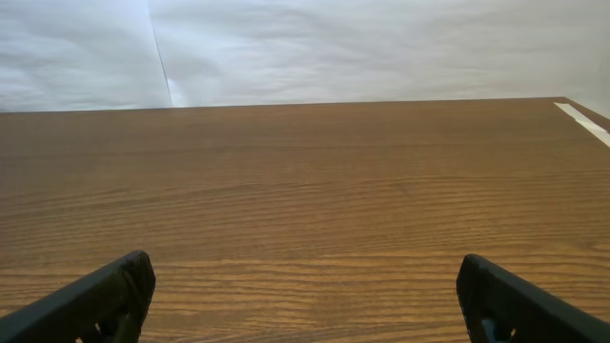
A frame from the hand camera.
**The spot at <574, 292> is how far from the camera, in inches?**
10.7 in

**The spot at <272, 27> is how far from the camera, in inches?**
21.4 in

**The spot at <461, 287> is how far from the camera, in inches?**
3.8 in

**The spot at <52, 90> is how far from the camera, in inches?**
23.4 in

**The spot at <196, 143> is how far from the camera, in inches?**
19.8 in

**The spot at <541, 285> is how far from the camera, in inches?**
10.9 in

